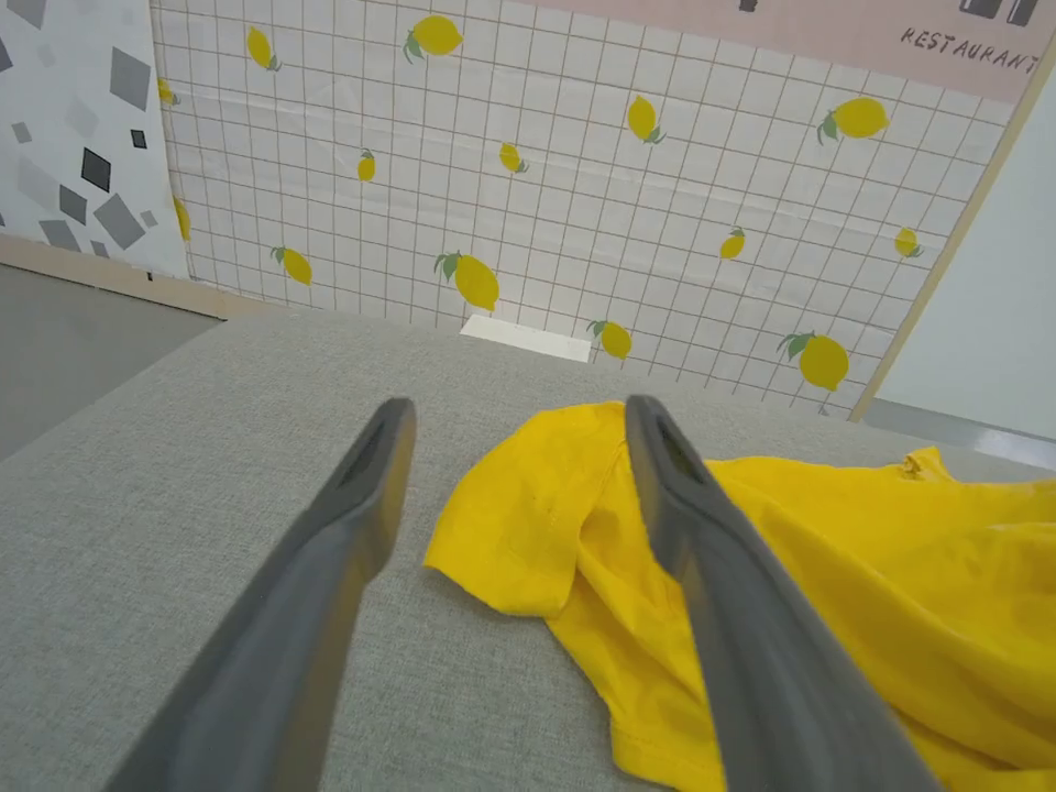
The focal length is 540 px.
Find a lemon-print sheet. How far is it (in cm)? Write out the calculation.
Location: (668, 194)
Opposite edges: (164, 99), (937, 259)
Size in pixels = √((937 − 164)² + (259 − 99)²) = 789 px
True size ≈ 121.7 cm
Depth = focal length × true size ÷ size in pixels = 540 × 121.7 ÷ 789 = 83.3 cm
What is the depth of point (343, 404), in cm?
32.2
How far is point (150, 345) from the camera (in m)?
0.983
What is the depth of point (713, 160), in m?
0.749
